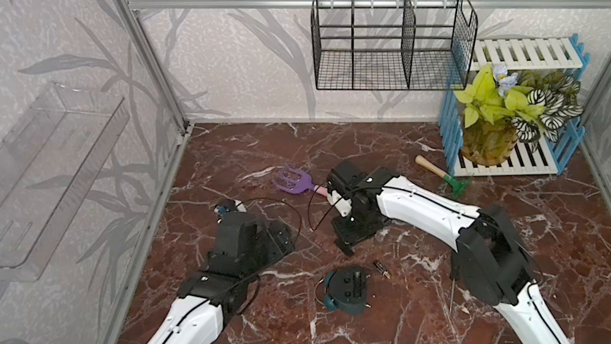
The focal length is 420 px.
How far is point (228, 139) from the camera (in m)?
1.197
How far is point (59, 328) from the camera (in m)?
0.791
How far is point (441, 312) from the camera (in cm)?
88.2
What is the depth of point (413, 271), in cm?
94.0
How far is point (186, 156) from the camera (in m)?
1.158
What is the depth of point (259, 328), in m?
0.863
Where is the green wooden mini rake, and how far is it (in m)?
(457, 186), 1.088 m
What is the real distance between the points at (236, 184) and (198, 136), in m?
0.223
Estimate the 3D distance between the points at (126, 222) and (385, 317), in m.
0.653
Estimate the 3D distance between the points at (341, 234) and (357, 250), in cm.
11.5
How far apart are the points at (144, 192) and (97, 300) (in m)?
0.286
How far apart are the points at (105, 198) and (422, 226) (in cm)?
71.4
